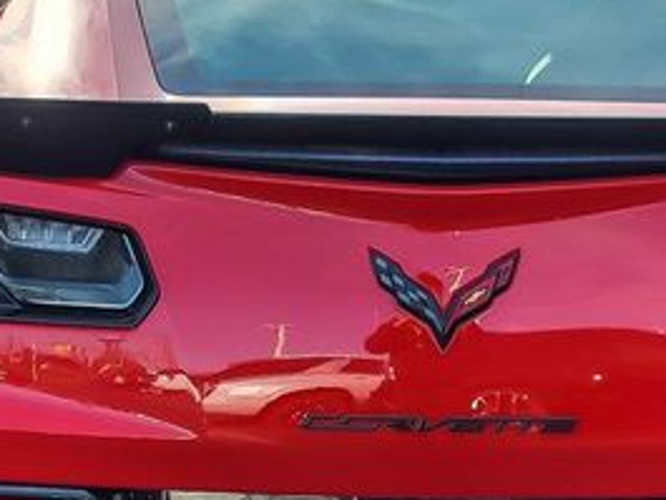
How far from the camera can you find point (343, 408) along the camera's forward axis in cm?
308

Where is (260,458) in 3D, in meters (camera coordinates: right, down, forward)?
(-0.09, 0.24, 3.09)

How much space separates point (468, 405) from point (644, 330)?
23cm

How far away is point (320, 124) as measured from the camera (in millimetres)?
3163

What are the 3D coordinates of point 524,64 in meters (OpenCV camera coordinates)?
(0.27, -0.26, 3.78)

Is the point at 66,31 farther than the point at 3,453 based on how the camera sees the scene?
Yes

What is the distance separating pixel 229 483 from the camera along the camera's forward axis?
10.2ft

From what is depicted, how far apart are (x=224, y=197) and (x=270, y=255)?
0.10 m

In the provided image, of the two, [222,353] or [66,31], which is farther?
[66,31]

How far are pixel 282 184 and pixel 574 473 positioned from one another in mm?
490

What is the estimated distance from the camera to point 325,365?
121 inches

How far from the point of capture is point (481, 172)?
10.3 feet

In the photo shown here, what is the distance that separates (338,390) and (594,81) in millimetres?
825

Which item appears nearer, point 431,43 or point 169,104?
point 169,104

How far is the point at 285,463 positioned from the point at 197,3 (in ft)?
3.29

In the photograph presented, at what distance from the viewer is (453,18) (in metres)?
3.92

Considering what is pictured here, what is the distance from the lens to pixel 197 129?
319cm

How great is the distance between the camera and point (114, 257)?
3.19 metres

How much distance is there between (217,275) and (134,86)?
55cm

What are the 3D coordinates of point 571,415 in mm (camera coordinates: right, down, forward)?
(277, 192, 3068)

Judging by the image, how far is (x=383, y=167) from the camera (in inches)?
124
